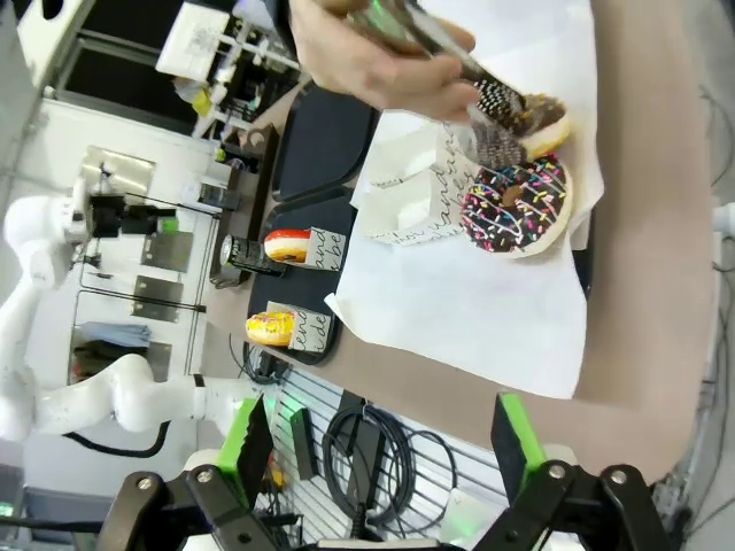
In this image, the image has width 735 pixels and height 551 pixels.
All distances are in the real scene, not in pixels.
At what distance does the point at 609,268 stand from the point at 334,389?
596 millimetres

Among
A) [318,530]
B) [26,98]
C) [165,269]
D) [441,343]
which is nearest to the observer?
[441,343]

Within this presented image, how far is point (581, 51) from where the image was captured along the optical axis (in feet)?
0.937

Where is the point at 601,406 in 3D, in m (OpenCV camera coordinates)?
(0.178, 0.088, 0.268)

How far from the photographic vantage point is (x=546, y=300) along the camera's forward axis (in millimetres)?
304

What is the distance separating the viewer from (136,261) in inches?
135.09

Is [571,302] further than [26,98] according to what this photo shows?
No

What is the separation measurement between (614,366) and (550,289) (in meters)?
0.078

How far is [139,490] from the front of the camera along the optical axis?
3.16 inches

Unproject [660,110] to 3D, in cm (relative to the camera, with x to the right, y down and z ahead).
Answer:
(23.1, -13.7, 24.3)

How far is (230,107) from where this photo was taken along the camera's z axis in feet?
7.990

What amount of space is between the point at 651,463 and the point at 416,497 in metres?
0.419

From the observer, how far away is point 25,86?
2.333 metres

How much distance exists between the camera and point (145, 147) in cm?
320.9

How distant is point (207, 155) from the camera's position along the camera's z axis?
11.406 feet

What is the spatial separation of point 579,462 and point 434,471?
316 mm

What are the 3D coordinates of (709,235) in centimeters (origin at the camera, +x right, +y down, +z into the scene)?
(23.5, -3.6, 21.1)

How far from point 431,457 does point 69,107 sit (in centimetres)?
391.2

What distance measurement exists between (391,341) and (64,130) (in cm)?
382.1

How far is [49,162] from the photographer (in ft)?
9.194

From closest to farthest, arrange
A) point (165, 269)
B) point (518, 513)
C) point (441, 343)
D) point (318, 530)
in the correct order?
point (518, 513) → point (441, 343) → point (318, 530) → point (165, 269)

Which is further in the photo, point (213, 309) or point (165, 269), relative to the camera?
point (165, 269)
